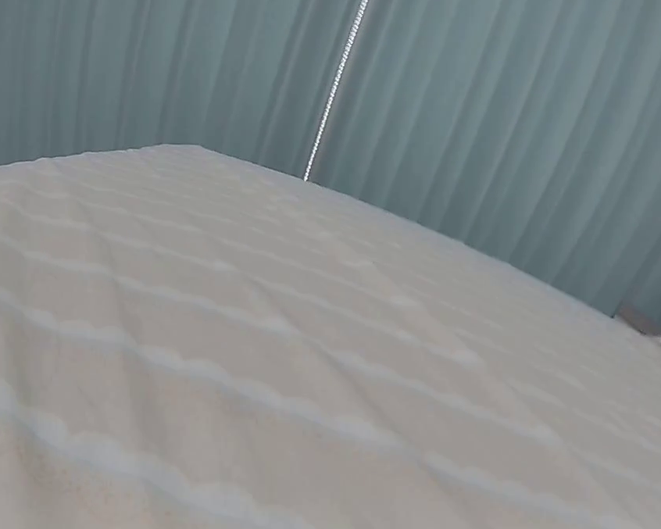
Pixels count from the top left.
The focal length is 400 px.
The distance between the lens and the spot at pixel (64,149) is 1.46 m.
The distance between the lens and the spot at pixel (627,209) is 1.39 m.
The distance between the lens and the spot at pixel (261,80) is 1.37 m.
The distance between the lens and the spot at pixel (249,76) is 1.36 m.
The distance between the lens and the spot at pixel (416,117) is 1.36 m.
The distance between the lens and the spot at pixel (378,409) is 0.23 m.
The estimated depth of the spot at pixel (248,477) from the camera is 0.15 m.
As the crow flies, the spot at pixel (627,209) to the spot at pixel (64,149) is 2.15 m.
